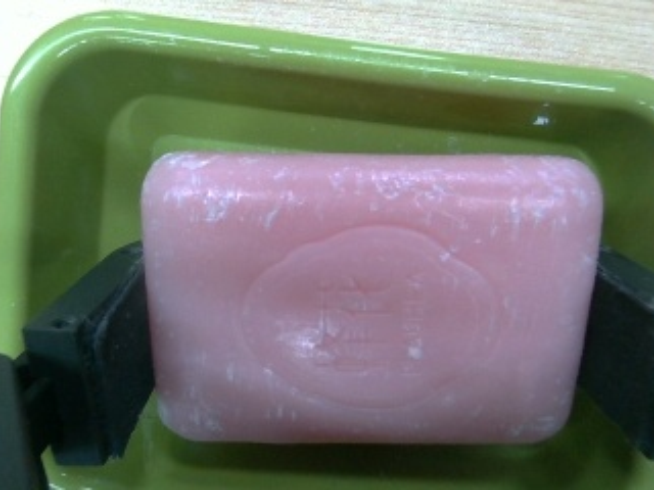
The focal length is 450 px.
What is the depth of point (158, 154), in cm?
10.3
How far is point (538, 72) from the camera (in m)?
0.078
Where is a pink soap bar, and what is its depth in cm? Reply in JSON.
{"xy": [370, 280], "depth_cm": 6.8}
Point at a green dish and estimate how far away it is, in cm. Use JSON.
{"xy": [135, 86], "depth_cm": 9.2}
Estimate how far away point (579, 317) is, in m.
0.074
